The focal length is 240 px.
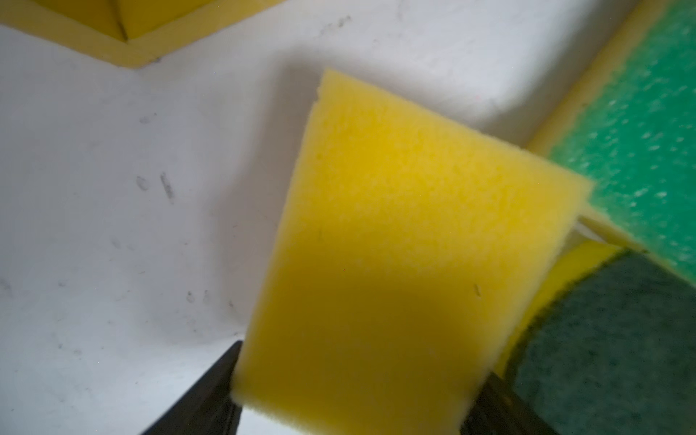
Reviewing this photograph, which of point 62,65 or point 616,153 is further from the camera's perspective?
point 62,65

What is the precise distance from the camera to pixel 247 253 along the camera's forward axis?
101 millimetres

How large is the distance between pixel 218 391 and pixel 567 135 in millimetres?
121

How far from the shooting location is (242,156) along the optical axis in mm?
93

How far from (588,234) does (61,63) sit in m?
0.199

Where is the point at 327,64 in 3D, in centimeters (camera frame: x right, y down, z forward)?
(-0.6, -4.7, 8.3)

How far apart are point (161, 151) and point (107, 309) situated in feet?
0.249

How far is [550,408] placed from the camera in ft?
0.261

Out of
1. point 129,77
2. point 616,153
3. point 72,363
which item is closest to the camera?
point 616,153

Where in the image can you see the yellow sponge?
[407,226]

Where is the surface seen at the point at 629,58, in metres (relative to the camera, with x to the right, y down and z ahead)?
(0.071, -0.036, 0.061)

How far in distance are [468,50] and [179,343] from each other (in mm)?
159

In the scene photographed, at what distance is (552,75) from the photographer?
2.94 inches

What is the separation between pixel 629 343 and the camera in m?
0.075

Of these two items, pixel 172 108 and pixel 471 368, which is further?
pixel 172 108

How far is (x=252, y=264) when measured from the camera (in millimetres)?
102

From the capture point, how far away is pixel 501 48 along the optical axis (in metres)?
0.075

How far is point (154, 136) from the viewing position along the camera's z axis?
0.094 m
